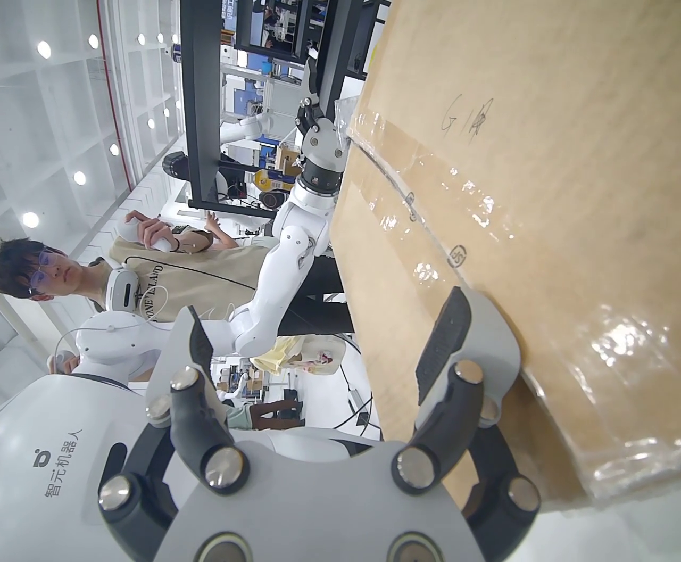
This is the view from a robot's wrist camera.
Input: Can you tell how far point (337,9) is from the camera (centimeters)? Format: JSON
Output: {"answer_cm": 65.4}
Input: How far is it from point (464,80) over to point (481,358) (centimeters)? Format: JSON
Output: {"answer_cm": 14.1}
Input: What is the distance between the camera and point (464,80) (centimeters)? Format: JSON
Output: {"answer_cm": 12.8}
